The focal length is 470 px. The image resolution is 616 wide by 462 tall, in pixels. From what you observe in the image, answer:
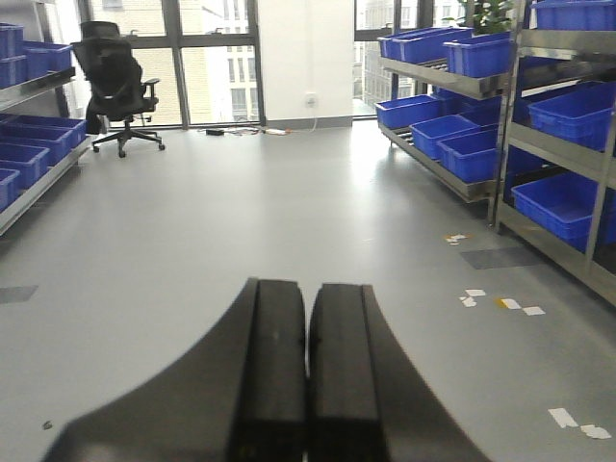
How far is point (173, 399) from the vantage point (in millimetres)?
71

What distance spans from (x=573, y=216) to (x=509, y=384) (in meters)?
0.997

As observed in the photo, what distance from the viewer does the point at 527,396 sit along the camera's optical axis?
138.8cm

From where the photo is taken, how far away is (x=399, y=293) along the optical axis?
1914 mm

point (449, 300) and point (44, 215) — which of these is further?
point (44, 215)

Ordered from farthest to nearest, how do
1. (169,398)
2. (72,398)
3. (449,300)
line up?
(449,300) → (72,398) → (169,398)

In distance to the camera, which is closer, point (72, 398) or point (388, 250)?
point (72, 398)

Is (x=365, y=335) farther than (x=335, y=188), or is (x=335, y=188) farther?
(x=335, y=188)

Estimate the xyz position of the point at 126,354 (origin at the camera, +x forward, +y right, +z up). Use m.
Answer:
(1.597, -0.572, -0.481)

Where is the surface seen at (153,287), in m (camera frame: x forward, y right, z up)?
(2.000, -0.606, -0.323)

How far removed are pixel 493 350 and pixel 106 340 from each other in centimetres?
130.8

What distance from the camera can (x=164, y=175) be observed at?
138.87 inches

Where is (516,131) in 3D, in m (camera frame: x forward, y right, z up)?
(2.159, 0.976, 0.353)

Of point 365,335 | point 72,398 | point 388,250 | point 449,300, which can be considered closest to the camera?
point 365,335

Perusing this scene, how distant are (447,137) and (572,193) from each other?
79.3 centimetres

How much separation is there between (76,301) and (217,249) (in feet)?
2.162

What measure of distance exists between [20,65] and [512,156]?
2.613m

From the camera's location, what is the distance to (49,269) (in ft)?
7.132

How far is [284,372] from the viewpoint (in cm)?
8.5

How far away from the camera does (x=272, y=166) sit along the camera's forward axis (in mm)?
3665

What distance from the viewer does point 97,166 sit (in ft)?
12.385

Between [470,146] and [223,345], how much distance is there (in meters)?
2.866

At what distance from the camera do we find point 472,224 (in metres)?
2.522
